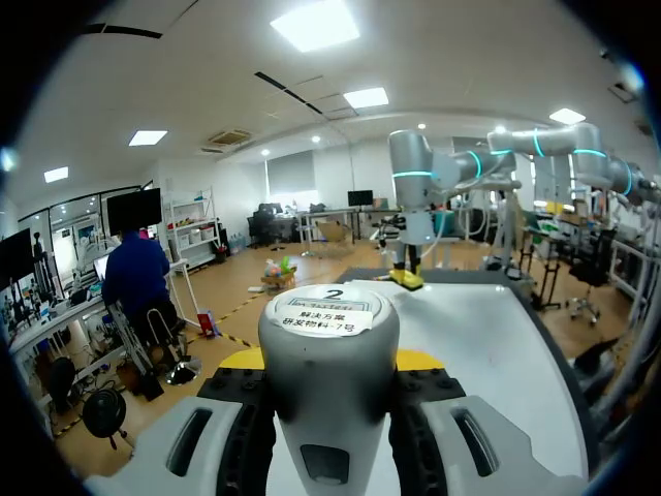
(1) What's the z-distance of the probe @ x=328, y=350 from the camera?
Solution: about 0.06m
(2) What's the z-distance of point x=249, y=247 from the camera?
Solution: about 5.55m
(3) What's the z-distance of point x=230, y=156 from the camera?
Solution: about 4.43m
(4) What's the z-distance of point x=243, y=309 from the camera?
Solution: about 2.28m
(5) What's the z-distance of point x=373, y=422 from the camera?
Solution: about 0.07m
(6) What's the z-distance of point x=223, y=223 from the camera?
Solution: about 4.84m
